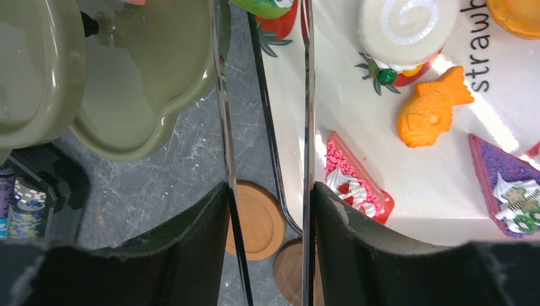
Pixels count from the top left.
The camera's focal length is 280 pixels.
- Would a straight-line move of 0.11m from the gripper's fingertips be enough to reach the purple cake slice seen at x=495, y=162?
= No
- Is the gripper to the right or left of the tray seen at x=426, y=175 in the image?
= left
